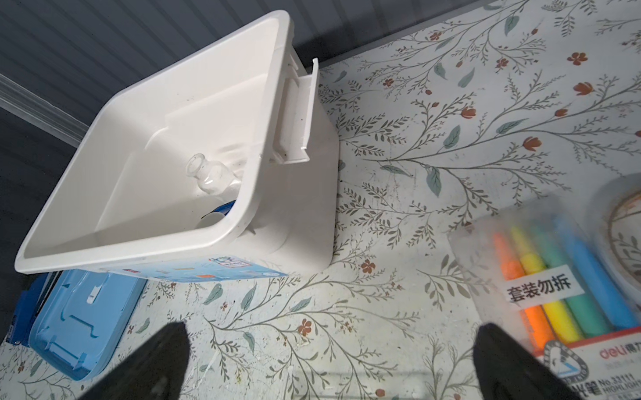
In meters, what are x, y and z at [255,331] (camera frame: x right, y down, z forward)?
(-0.073, 0.139, 0.356)

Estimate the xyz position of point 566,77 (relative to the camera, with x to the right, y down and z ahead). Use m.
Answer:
(0.259, -0.121, 0.289)

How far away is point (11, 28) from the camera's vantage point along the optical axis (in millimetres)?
554

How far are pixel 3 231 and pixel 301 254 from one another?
786 millimetres

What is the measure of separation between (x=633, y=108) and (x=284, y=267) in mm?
350

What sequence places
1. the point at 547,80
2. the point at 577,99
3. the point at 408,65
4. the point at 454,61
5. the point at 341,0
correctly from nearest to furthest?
the point at 577,99 → the point at 547,80 → the point at 454,61 → the point at 408,65 → the point at 341,0

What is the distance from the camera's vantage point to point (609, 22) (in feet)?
0.944

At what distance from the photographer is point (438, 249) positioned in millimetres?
289

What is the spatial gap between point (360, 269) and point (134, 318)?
365 mm

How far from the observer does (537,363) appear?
0.077 meters

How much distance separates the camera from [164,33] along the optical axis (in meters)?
0.530

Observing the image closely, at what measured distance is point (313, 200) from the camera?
304 mm

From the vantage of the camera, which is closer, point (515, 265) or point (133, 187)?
point (515, 265)

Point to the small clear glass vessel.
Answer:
(210, 177)

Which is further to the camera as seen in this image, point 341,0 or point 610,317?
point 341,0

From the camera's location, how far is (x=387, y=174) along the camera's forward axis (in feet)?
1.154

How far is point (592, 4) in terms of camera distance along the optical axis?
0.305 metres

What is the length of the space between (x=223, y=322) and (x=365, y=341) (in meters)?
0.186
